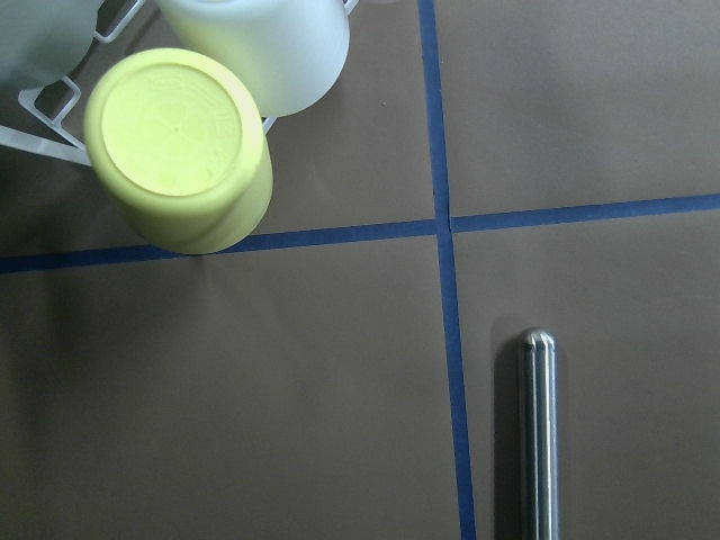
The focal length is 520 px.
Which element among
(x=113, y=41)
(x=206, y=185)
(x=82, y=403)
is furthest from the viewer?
(x=82, y=403)

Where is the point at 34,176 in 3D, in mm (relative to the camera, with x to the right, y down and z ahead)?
(-201, -60, 322)

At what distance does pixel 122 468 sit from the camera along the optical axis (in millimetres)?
335

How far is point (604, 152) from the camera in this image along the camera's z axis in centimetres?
32.7

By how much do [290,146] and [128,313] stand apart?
0.146m

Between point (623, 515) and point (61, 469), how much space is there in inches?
14.44

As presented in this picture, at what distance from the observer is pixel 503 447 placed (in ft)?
1.109

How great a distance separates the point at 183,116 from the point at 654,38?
0.299m

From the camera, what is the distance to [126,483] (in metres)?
0.336

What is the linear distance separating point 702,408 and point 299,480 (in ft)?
0.871

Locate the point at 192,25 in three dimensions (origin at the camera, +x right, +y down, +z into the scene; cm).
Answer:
(-5.6, -8.3, 17.6)

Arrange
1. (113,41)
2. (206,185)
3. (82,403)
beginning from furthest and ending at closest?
(82,403), (113,41), (206,185)

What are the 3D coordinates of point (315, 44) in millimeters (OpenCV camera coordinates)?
(-18, -90, 206)

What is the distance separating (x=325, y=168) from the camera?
32.5 cm

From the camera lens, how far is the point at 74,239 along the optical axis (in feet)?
1.067

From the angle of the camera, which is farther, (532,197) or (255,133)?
(532,197)

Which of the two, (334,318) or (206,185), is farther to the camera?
(334,318)

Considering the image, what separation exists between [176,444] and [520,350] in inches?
8.91

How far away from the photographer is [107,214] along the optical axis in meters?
0.324

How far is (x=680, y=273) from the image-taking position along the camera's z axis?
0.333 metres

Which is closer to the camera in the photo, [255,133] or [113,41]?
[255,133]

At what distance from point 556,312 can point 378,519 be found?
6.94 inches

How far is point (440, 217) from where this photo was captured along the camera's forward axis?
1.077 ft
